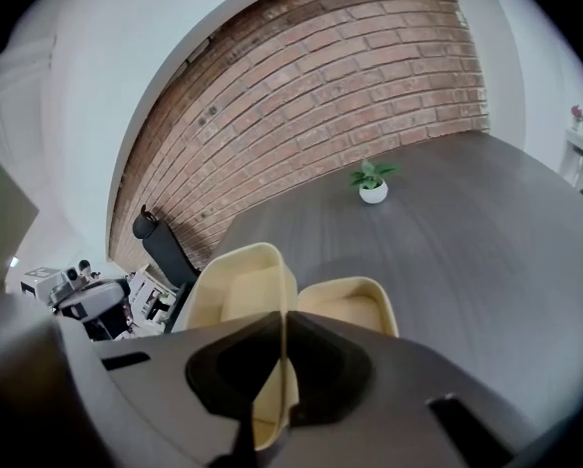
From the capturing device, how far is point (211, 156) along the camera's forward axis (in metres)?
0.586

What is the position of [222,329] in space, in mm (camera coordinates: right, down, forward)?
(-37, 51, 67)

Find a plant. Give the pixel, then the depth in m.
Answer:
(370, 182), 0.277 m

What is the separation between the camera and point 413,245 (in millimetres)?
210

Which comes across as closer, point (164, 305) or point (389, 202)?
point (389, 202)

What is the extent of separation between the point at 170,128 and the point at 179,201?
0.434 m

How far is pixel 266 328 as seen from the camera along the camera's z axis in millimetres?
84

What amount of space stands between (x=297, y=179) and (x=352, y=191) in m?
0.281

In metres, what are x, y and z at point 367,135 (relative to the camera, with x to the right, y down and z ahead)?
(0.276, -0.354, 0.456)

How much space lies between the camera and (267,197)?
69.9 centimetres

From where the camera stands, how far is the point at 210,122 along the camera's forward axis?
484 mm

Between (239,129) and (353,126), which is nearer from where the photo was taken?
(353,126)

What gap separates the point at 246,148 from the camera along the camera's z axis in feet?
1.816

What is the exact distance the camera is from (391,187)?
0.334 m

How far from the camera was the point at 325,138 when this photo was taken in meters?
0.493

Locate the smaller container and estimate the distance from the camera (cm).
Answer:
(356, 301), 18.7 cm

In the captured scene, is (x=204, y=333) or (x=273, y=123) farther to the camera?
(x=273, y=123)

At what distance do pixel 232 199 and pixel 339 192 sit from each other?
1.780 feet

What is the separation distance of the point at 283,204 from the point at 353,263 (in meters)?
0.384

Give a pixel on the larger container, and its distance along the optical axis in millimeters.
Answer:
[236,282], 174 millimeters

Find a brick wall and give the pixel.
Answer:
[360,76]
